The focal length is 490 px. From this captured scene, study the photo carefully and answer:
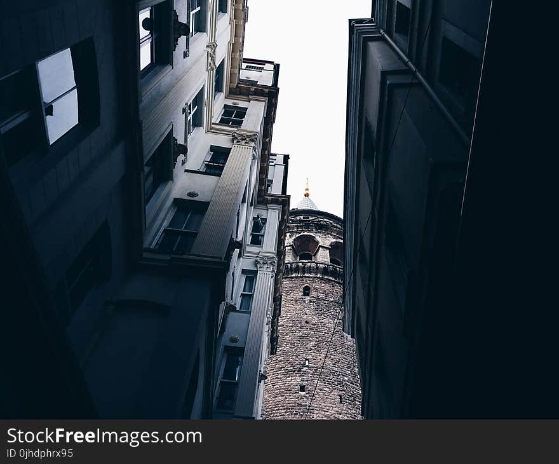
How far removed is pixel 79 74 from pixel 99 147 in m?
1.54

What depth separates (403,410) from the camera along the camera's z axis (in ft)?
29.3

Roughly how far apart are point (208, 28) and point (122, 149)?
1123 cm

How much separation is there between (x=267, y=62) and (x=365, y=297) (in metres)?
25.5

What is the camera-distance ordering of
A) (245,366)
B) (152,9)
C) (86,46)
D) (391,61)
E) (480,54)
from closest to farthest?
(480,54), (86,46), (391,61), (152,9), (245,366)

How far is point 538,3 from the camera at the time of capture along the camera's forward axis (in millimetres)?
4328

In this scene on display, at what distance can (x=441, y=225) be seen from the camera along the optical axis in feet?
22.6

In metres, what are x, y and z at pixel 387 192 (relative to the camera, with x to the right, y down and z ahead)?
(2.39, -0.87, 10.93)

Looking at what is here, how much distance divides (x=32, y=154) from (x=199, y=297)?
5323mm

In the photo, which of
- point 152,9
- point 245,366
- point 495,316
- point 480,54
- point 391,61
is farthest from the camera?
point 245,366

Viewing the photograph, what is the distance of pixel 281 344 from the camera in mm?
36062

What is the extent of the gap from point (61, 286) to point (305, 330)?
1128 inches

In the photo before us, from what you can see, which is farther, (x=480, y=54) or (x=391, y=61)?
(x=391, y=61)

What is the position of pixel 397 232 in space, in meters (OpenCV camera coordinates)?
(2.56, 0.02, 10.64)

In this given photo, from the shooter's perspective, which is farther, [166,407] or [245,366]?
[245,366]

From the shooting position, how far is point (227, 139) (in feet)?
74.6

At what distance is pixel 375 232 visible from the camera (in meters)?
12.5

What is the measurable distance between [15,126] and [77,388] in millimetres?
4182

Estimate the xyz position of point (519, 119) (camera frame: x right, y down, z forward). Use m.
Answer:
(2.33, -1.09, 4.78)

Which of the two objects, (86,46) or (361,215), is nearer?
(86,46)

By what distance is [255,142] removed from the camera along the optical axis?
2283cm

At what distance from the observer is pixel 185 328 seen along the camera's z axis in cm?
1138

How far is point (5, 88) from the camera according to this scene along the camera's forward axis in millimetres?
7332
